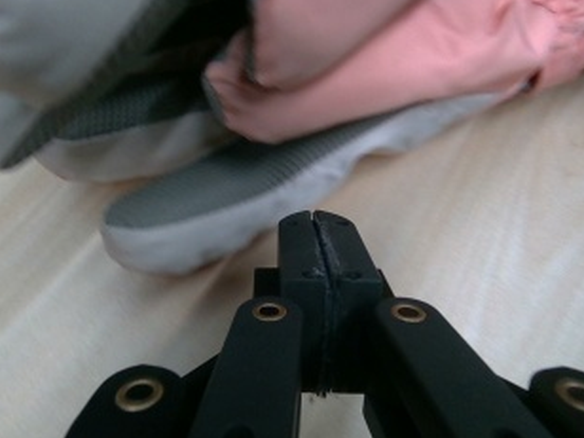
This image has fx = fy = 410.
Give me the depth of point x=306, y=291. Measure in inches.
3.0 inches

the depth at point x=461, y=404, in inches?
2.0 inches

Let me know the depth of point x=567, y=245. Measure in inches.
5.4 inches

Please verify whether the lens is less than 2 inches from the gloves at x=368, y=78. Write 1 for yes and 0 for no.
0

How far does the camera sit from point x=429, y=16, in inches?
4.3 inches

Am I right that point x=29, y=349 is closer to the camera than point x=565, y=171, or not? Write 1 for yes and 0 for no.
1

How far back from the lens is point x=550, y=35, in inches?
5.1 inches

For the log: distance between the gloves at x=368, y=78 and point x=567, y=245, in inches?
3.5 inches

